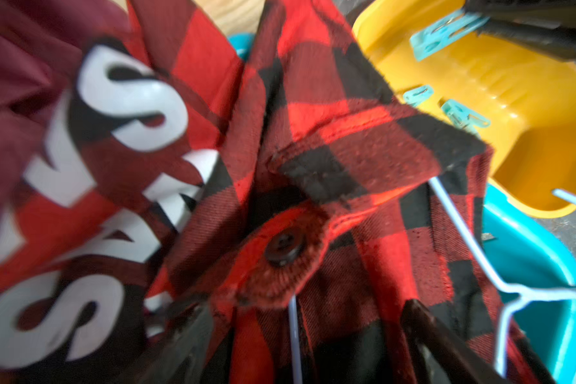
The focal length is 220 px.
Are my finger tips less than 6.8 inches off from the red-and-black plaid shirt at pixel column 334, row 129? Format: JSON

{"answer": true}

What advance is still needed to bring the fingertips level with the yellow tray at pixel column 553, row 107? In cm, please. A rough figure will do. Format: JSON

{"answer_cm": 19}

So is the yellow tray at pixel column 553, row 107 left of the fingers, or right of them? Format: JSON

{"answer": "right"}

